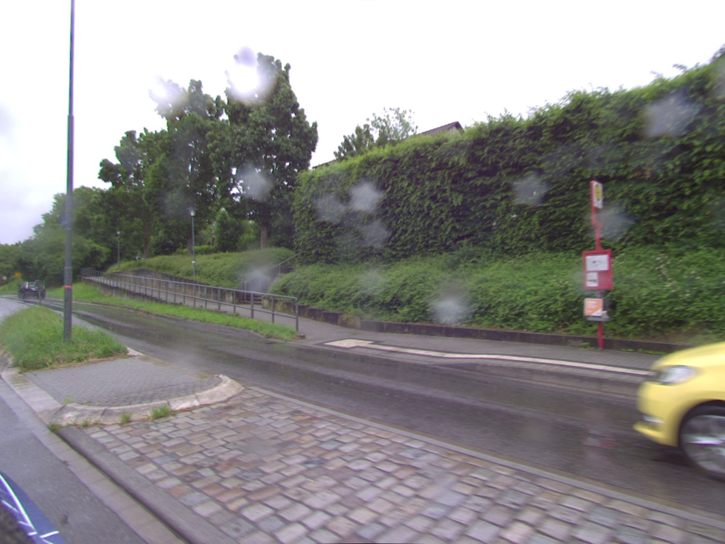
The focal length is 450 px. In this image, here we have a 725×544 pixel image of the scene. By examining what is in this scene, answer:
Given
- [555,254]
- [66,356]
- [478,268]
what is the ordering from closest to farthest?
[66,356], [555,254], [478,268]

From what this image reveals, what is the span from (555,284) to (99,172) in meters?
39.3

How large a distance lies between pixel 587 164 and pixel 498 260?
3.40 metres

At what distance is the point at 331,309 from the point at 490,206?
5928 mm

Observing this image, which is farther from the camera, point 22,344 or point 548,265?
point 548,265

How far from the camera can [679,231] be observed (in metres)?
9.97

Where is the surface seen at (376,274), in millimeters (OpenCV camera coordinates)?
(488, 70, 15365)

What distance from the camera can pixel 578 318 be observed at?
9.74 m

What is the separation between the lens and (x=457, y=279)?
41.8 ft

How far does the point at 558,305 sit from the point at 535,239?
3.17 meters

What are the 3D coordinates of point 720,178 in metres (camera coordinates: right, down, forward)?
(7.45, -1.89, 9.26)

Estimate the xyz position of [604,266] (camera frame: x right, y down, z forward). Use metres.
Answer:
(4.66, -0.10, 8.61)

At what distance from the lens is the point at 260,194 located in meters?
23.3

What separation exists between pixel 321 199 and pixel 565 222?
997 cm

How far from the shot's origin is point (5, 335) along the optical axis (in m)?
9.76

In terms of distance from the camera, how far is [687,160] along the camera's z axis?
989 cm

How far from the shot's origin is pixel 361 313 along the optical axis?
13.8m

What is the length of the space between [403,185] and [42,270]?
52894 mm

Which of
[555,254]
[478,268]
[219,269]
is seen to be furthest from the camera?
[219,269]

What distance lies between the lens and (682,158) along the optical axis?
32.2ft

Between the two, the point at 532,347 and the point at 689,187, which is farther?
the point at 689,187

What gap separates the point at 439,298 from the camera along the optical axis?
11973 mm
